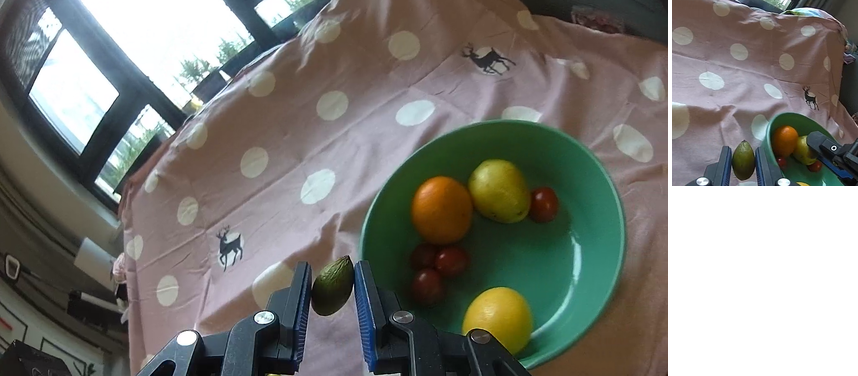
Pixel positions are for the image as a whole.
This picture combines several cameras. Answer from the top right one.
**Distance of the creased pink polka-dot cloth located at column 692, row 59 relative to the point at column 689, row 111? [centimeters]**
22

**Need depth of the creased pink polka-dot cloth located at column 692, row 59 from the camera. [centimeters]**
40

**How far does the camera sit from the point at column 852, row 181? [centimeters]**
13

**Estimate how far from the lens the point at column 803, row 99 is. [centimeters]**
60

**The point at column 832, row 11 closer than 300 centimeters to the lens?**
yes

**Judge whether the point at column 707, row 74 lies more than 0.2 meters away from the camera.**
yes

